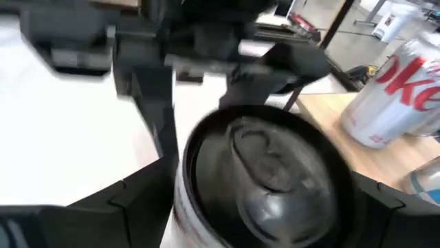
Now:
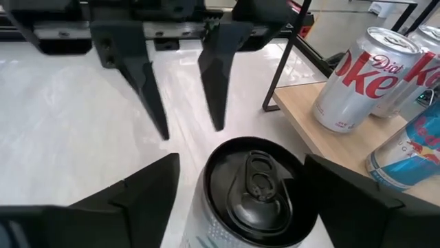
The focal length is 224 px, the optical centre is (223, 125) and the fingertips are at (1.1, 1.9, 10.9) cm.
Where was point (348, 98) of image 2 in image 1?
[388, 109]
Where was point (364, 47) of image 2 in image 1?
[416, 53]
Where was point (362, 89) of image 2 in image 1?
[408, 100]
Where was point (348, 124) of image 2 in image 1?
[384, 139]
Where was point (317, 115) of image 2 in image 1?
[348, 126]
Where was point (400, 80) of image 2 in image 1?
out of view
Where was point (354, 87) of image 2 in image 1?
[398, 97]
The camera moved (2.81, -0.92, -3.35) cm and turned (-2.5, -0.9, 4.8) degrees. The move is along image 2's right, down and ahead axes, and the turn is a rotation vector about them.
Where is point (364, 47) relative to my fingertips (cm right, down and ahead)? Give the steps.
In image 1: (416, 53)
Lens distortion: small
With the camera's turn undone = (416, 53) rotated by (2.5, 0.9, -4.8) degrees = (418, 24)
Shift in x = 418 − 364 = 54 px
Pixels from centre = 418 − 223 = 195 px
Depth = (focal length × move right − pixels from centre × move ahead) ÷ shift = (224 × 2.81 − 195 × (-3.35)) ÷ 54 = (629.44 − (-653.25)) ÷ 54 = 1282.69 ÷ 54 = 23.8 cm
Right of the camera ≈ 15.2 cm
Down from the camera ≈ -8.3 cm
From the fingertips = (right, down, depth) − fingertips = (15.2, -8.3, 23.8) − (1.1, 1.9, 10.9) = (14.1, -10.2, 12.9) cm
Would the fingertips close on that exact spot? no
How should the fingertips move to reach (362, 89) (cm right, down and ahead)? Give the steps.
In image 1: (408, 100)
Lens distortion: small
With the camera's turn undone = (408, 100) rotated by (2.5, 0.9, -4.8) degrees = (412, 74)
Shift in x = 412 − 362 = 50 px
Pixels from centre = 412 − 223 = 189 px
Depth = (focal length × move right − pixels from centre × move ahead) ÷ shift = (224 × 2.81 − 189 × (-3.35)) ÷ 50 = (629.44 − (-633.15)) ÷ 50 = 1262.59 ÷ 50 = 25.3 cm
Right of the camera ≈ 16.0 cm
Down from the camera ≈ -4.0 cm
From the fingertips = (right, down, depth) − fingertips = (16.0, -4.0, 25.3) − (1.1, 1.9, 10.9) = (14.9, -5.9, 14.4) cm
Would the fingertips close on that exact spot? no
